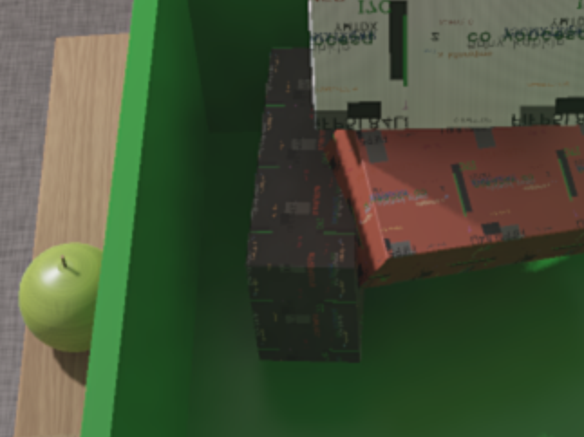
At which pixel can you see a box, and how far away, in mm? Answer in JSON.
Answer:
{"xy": [301, 230], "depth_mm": 942}

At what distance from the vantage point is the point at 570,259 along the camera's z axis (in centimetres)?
103.8

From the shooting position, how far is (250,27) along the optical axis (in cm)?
105.0

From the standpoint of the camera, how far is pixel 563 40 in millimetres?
871

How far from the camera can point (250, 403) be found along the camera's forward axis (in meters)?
0.984

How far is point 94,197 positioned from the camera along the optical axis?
110.4 centimetres

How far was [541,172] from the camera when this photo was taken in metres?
0.944
